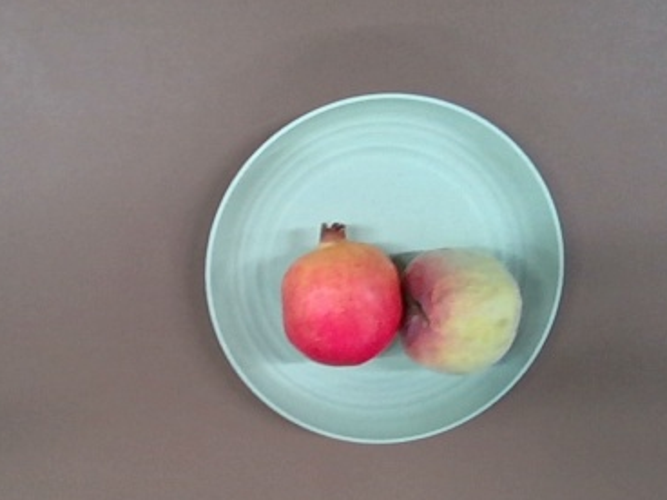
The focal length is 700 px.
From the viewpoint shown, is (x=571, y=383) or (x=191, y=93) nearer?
(x=191, y=93)

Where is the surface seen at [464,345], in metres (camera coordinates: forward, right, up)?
(0.415, 0.076, -0.056)

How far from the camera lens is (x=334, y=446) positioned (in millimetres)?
494

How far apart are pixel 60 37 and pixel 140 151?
8.6cm

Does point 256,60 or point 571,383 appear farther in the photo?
point 571,383

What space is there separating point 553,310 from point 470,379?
6.9 centimetres

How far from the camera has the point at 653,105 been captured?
47.2cm

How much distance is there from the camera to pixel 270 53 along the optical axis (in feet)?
1.488

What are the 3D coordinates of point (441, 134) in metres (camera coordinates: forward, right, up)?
(0.455, 0.066, 0.071)

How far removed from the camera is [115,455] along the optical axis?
485 mm

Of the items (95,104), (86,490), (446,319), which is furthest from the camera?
(86,490)

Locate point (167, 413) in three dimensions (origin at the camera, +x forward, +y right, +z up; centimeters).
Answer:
(48.3, -11.8, -11.7)

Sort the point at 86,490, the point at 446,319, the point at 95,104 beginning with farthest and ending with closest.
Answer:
1. the point at 86,490
2. the point at 95,104
3. the point at 446,319

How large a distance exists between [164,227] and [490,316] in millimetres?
216

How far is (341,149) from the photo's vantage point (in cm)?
45.7

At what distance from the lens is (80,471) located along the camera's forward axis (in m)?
0.486

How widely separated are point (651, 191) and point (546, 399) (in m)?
0.153

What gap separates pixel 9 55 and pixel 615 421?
0.476 metres

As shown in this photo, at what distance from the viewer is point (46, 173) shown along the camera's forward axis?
45.5cm

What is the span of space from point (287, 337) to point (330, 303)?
0.143 feet

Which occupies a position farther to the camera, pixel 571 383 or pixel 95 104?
pixel 571 383

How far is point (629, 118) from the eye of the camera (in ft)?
1.551

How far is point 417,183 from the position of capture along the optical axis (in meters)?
0.467
